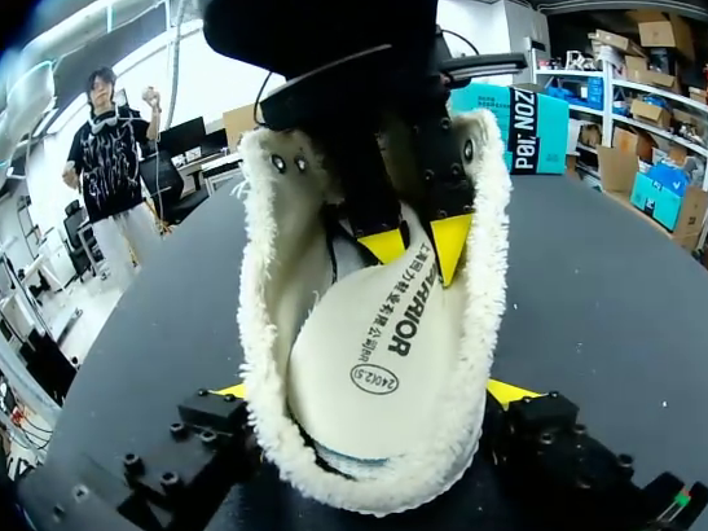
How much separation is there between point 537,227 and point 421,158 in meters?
0.185

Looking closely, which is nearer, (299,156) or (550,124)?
(299,156)

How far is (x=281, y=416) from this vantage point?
2.47 inches

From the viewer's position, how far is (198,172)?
2.202 m

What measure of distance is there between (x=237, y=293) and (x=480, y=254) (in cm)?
17.1

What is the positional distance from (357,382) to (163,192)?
7.738ft

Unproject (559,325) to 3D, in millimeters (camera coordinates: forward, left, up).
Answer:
(118, -115, -33)

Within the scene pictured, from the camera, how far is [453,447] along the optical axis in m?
0.056

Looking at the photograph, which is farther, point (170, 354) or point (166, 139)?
point (166, 139)

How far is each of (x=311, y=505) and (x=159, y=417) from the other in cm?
9.7

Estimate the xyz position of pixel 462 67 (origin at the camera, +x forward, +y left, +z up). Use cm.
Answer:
(8.5, -4.3, 8.4)

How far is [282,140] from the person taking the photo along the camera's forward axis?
0.112 meters

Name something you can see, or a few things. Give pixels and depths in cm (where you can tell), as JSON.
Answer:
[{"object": "fleece collar", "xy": [370, 486]}, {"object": "insole", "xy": [378, 350], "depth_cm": 9.3}]

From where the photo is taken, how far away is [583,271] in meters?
0.152

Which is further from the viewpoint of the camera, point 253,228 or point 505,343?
point 505,343

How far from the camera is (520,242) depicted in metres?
0.196

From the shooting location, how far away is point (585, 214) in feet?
0.769

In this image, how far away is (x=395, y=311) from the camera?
4.14 inches
